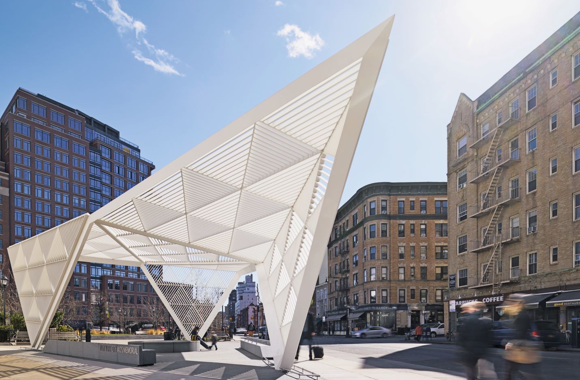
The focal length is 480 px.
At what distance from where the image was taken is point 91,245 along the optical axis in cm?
3003

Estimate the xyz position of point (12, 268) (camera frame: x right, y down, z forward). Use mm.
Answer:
(-18650, 5245, 32589)

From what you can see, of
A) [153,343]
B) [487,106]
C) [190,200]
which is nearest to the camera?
[190,200]

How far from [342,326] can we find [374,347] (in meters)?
47.8

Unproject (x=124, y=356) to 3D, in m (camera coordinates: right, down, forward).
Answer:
(-6.24, 6.29, 18.26)

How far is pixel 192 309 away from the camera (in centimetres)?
3821

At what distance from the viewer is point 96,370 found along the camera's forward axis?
16.2 meters

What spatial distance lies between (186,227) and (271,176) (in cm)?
827

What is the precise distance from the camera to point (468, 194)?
43744 millimetres

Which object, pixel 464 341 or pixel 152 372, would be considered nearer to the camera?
pixel 464 341

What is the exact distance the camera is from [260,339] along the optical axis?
96.9 feet

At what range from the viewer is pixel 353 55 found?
9.91 meters

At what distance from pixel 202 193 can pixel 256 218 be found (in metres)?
3.69

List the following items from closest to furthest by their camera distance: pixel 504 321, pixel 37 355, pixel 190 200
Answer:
pixel 190 200 < pixel 37 355 < pixel 504 321

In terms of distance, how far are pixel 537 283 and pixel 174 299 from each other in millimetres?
26718

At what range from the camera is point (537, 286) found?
32942 millimetres

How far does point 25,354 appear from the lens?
23.6 m

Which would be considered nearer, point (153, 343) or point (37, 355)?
point (37, 355)

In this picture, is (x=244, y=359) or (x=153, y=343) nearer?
(x=244, y=359)

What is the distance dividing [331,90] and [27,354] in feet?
69.5

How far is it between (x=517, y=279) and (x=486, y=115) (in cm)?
1478

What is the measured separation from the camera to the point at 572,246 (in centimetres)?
2963

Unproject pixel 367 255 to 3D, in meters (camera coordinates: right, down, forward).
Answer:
(11.12, 9.42, 68.70)
